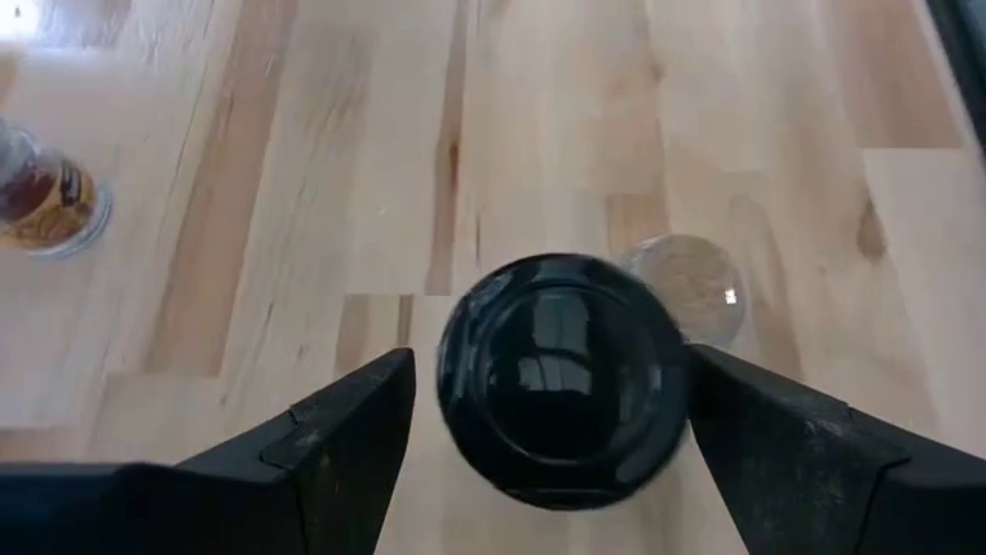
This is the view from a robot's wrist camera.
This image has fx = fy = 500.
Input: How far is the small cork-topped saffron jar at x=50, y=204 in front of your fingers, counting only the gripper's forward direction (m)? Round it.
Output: 0.09
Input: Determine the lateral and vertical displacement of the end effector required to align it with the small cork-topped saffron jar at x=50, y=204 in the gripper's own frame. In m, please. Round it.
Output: 0.18 left, 0.02 up
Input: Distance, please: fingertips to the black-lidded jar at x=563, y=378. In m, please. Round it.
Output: 0.02
